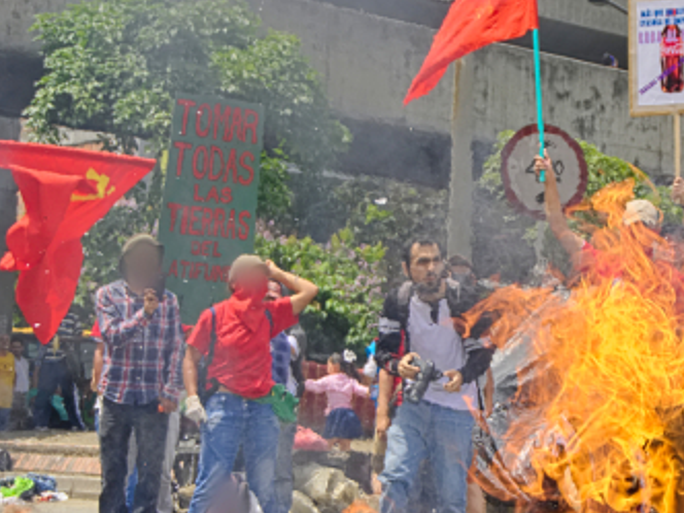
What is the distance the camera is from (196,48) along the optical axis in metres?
24.0

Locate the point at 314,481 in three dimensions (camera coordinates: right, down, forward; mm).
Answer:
(-254, 2027, 13318)

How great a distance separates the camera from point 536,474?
457 cm

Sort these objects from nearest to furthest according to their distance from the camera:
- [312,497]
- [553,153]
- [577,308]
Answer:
[577,308]
[553,153]
[312,497]

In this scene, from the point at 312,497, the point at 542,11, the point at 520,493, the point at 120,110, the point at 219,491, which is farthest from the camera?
the point at 542,11

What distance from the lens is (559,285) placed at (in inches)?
164

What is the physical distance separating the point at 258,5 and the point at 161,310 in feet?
63.8

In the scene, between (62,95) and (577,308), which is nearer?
(577,308)

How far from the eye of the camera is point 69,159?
821 centimetres

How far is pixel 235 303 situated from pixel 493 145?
21857mm

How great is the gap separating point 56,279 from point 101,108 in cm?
1544

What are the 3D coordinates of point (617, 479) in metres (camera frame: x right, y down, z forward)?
(0.70, 0.57, 3.70)

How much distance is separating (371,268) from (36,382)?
22.4ft

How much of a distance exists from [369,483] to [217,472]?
6.64m

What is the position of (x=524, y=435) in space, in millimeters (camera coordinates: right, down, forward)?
(523, 515, 4203)

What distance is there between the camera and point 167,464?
29.4 feet

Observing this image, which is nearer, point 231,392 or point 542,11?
point 231,392

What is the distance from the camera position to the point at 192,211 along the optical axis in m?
11.2

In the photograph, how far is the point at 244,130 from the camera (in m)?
11.7

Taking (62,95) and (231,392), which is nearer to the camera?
(231,392)

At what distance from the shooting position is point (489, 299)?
181 inches

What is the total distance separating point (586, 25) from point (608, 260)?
35.0 m

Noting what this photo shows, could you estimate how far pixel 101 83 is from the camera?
915 inches
